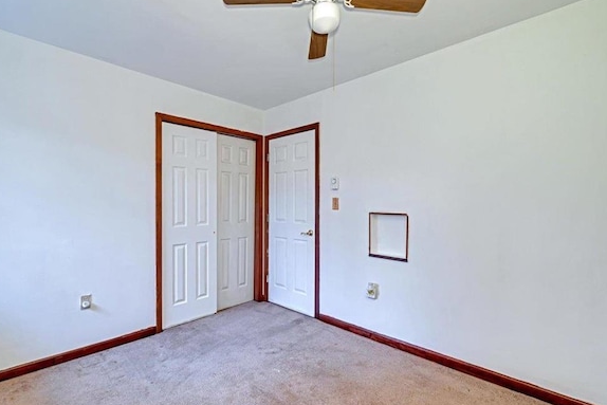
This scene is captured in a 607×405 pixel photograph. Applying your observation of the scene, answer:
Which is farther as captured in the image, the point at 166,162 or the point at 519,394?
the point at 166,162

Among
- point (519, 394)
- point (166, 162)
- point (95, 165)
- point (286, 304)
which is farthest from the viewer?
point (286, 304)

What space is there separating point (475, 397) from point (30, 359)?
3.06 metres

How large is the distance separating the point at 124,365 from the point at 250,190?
2.19 meters

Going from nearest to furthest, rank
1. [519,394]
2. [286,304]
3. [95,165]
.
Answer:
[519,394] < [95,165] < [286,304]

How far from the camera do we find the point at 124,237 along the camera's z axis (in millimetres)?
2631

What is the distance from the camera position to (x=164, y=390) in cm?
196

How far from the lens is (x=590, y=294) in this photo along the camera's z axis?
1881 millimetres

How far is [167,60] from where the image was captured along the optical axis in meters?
2.49

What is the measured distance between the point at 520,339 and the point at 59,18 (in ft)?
11.9

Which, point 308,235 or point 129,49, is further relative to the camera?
point 308,235

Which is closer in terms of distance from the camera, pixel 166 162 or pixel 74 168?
pixel 74 168

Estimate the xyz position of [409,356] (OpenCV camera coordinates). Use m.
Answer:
(0.84, 1.23, 2.50)

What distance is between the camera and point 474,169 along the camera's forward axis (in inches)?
90.0

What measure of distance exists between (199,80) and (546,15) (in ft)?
8.73

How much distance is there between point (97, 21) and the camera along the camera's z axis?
76.9 inches

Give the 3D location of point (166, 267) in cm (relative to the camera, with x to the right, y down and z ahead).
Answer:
(-134, 63, 295)

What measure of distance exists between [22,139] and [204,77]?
148 centimetres

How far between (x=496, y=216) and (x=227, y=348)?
229 centimetres

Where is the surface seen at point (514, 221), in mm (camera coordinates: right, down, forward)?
(1393, 127, 2124)

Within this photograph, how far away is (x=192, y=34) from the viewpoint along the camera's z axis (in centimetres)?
212

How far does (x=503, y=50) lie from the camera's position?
7.08 feet

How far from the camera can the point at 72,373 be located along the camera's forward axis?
6.97ft
